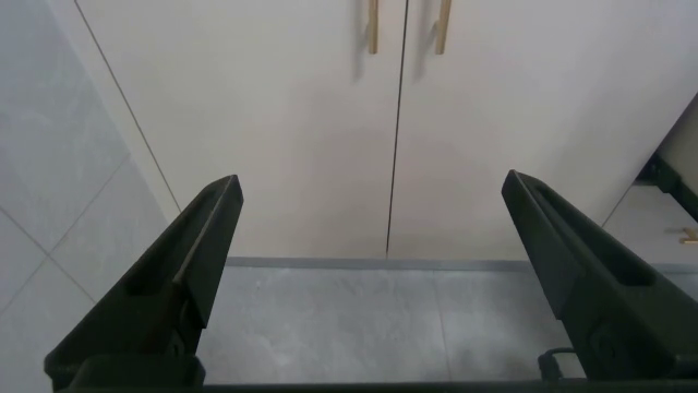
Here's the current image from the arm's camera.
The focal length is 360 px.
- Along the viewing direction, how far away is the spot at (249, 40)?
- About 0.40 m.
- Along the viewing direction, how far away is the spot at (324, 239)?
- About 0.64 m.
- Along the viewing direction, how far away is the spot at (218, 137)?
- About 0.49 m.
